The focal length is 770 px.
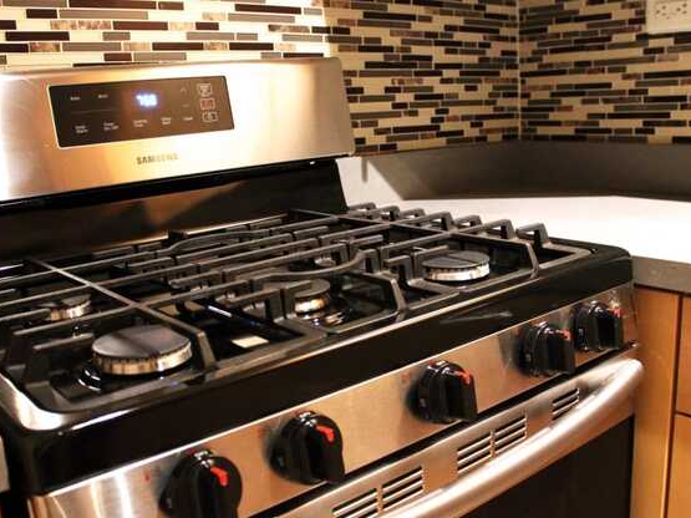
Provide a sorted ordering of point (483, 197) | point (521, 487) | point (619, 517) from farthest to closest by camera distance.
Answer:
point (483, 197)
point (619, 517)
point (521, 487)

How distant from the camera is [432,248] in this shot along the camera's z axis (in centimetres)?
100

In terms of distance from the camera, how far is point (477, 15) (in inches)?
66.7

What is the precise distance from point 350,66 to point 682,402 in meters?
0.85

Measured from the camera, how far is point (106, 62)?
1171 millimetres

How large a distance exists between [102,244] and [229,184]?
22 centimetres

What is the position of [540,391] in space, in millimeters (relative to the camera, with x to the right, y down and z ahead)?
(231, 157, 902)

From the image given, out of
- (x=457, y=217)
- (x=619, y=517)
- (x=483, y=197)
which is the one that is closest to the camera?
(x=619, y=517)

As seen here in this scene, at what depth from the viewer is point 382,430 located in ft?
2.40

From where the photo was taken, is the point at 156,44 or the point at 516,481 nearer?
the point at 516,481

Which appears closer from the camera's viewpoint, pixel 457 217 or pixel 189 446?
pixel 189 446

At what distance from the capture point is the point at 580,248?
1024 mm

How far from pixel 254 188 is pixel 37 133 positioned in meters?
0.35

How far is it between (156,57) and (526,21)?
0.93 metres

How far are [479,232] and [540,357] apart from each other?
0.76 ft

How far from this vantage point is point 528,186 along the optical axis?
5.59ft

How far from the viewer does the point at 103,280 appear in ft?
3.17

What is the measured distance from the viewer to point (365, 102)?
150 cm

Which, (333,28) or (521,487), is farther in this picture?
(333,28)

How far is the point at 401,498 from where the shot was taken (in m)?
0.76

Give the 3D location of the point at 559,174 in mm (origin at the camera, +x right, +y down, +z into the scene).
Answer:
(479, -188, 1709)

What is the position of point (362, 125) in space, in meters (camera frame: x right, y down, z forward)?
(0.03, -0.26, 1.50)

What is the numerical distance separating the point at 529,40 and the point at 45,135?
3.82ft
